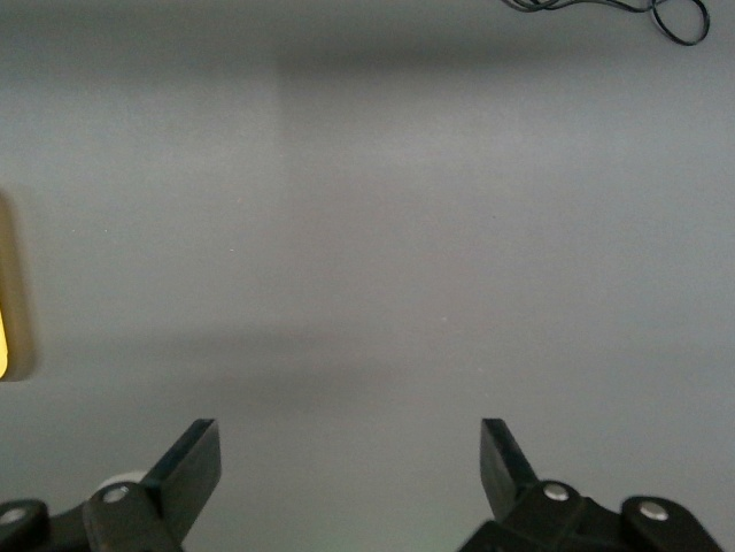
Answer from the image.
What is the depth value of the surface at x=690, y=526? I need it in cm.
9.1 centimetres
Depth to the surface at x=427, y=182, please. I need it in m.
0.564 metres
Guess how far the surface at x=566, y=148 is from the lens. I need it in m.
0.557 metres
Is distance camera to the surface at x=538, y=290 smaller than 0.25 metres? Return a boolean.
false
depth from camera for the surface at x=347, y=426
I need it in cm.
62.0 centimetres
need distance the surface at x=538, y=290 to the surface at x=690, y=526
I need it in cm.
52.0 centimetres
